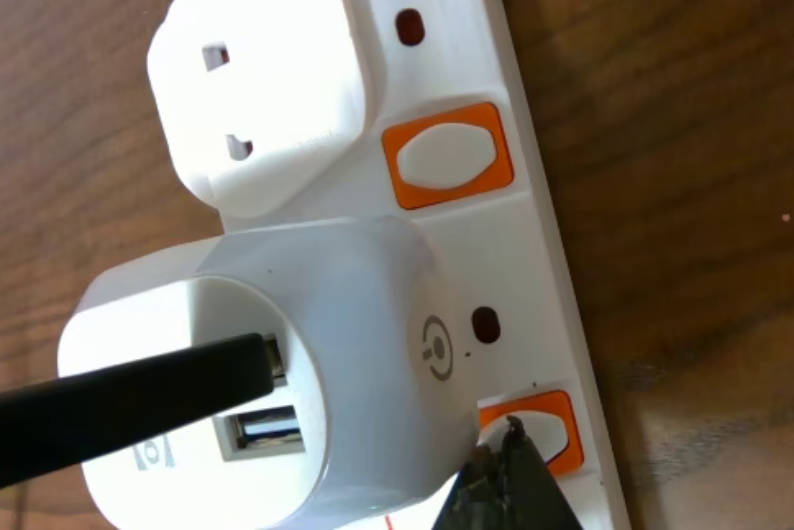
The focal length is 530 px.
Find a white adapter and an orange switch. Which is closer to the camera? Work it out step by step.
White adapter: at (332, 452), depth ≈ 6.9 cm
Orange switch: at (445, 148), depth ≈ 9.6 cm
Compare the depths: 6.9 < 9.6
Closer: white adapter
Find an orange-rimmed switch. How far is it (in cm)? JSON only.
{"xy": [552, 402], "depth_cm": 9.9}
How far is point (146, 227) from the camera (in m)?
0.153
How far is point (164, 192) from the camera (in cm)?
14.9
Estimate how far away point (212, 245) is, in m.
0.080
